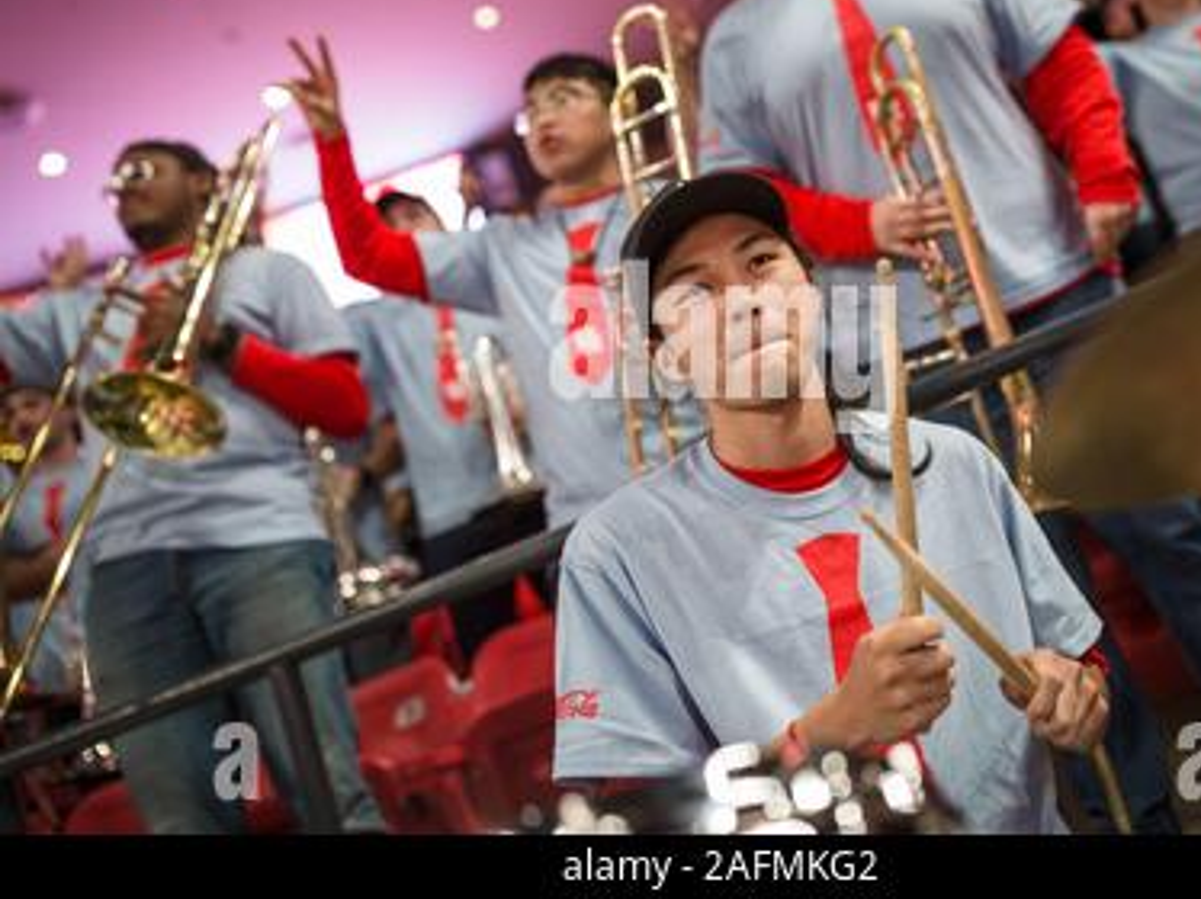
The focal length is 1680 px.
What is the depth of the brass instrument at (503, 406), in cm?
254.4
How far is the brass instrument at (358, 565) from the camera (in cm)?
278.7
